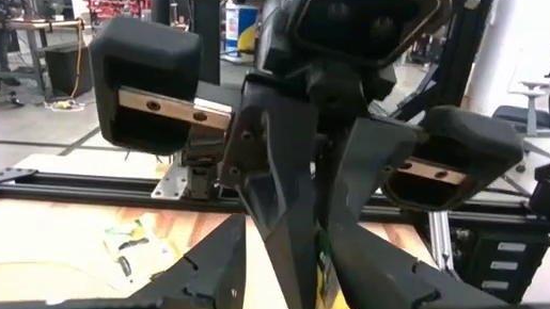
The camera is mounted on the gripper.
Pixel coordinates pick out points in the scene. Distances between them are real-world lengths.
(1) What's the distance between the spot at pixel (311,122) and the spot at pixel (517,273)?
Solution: 66.2 centimeters
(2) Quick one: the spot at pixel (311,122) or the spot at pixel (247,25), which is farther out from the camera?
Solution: the spot at pixel (247,25)
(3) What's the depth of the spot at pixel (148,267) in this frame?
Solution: 44.0 centimeters
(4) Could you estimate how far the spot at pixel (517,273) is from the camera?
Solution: 60.5 centimeters
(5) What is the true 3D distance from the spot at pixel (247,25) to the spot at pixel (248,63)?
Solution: 12.0 centimeters
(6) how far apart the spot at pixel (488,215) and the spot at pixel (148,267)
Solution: 55.4 centimeters
